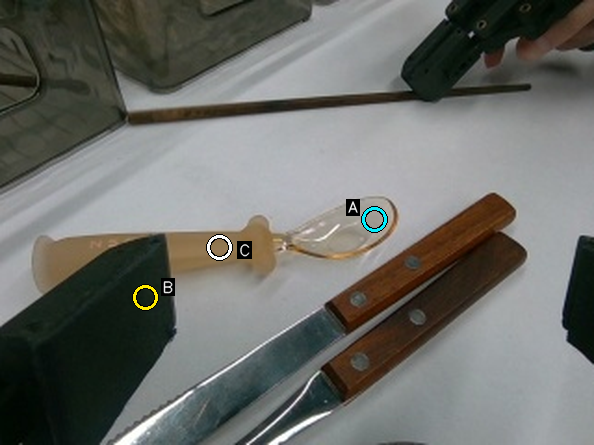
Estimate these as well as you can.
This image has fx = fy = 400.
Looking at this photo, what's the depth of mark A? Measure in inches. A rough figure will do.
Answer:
About 7 inches.
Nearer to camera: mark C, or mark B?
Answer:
Mark B.
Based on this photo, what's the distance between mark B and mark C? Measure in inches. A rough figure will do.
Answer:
About 3 inches.
